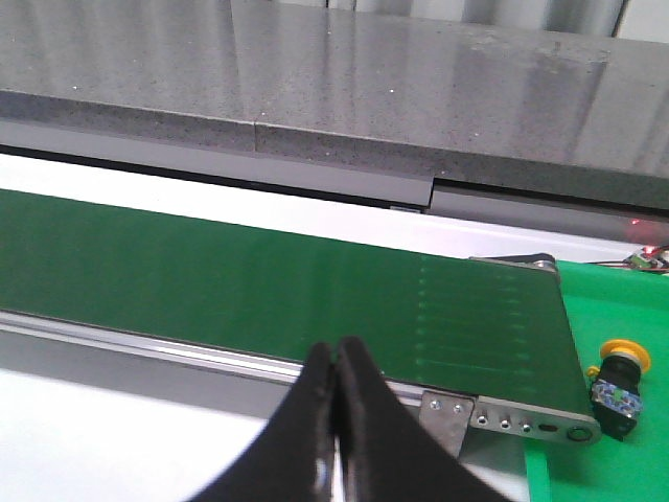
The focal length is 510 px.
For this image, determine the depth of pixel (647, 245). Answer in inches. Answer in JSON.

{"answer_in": 24}

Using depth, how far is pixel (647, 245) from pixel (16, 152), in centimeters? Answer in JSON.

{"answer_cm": 82}

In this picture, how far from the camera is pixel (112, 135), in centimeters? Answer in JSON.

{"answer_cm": 67}

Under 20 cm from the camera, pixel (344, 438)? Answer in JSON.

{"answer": true}

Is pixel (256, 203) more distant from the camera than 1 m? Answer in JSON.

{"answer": false}

